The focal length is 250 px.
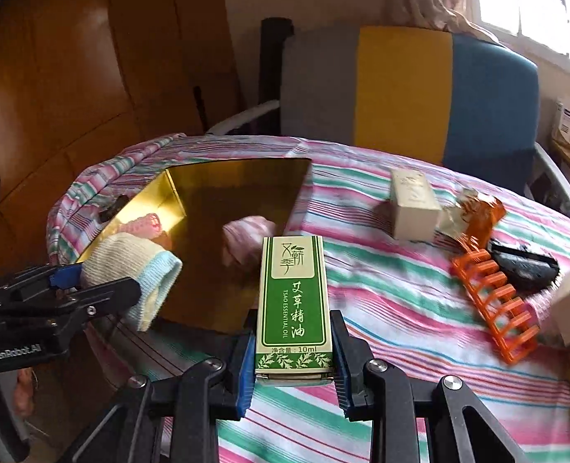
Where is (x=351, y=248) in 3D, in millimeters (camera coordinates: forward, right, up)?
(282, 76, -19)

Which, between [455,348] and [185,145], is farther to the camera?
[185,145]

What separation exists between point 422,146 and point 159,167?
2.918 feet

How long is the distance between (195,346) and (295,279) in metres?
0.137

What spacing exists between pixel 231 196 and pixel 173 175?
0.135 metres

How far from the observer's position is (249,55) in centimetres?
131.4

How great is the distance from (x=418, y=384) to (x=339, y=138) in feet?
3.528

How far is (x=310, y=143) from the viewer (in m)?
0.538

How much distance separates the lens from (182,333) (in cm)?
18.2

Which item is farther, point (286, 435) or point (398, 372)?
point (286, 435)

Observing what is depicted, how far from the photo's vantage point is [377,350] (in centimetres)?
18.6

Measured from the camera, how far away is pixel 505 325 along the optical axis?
17.1cm

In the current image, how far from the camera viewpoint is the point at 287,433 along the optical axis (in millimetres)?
141

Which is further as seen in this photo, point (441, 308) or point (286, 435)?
point (441, 308)

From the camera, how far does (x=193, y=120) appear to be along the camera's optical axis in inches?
49.86

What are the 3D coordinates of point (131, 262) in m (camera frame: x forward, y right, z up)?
(0.149, -0.104, -0.019)

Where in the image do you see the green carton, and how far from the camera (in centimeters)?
[292,303], 10.3 centimeters

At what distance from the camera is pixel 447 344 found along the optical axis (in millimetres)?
172
